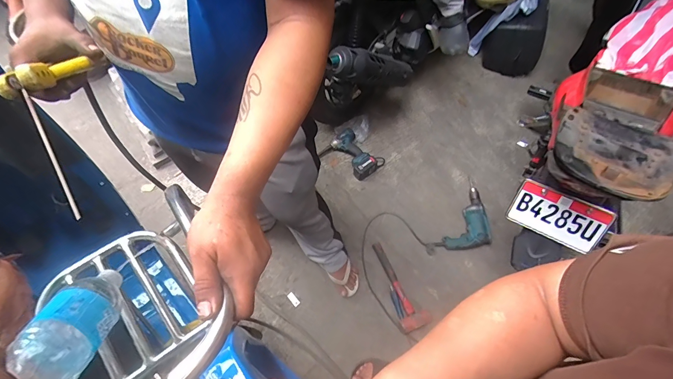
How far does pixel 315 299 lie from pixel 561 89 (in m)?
1.184

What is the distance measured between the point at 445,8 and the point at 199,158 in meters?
1.077

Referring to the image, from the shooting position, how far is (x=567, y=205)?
3.128 feet

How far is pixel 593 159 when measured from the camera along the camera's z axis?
0.700 metres

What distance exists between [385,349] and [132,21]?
48.48 inches

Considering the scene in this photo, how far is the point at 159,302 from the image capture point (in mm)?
595

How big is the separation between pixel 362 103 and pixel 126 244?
4.067ft

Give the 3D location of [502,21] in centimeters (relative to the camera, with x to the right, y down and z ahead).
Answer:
(78.1, -78.7, 159.7)

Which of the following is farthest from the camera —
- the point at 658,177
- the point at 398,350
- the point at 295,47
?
the point at 398,350

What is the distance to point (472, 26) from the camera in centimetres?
164.3

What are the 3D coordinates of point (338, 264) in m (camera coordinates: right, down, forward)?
(0.009, 0.295, 1.339)

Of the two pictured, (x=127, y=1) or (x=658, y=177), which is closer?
(x=127, y=1)

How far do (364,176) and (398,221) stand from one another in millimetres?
258

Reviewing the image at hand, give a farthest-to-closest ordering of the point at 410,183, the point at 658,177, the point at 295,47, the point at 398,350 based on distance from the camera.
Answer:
1. the point at 410,183
2. the point at 398,350
3. the point at 658,177
4. the point at 295,47

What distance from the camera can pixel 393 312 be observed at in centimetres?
131.6

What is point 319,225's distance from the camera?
3.485ft

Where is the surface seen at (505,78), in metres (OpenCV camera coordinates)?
(0.921, -0.607, 1.856)

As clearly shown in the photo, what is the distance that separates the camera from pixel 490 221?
1501mm

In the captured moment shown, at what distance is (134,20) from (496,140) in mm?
1619

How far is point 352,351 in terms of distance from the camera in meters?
1.255

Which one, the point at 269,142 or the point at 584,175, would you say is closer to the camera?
the point at 269,142

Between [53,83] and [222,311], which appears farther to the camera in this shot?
[53,83]

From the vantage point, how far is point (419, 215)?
4.950 feet
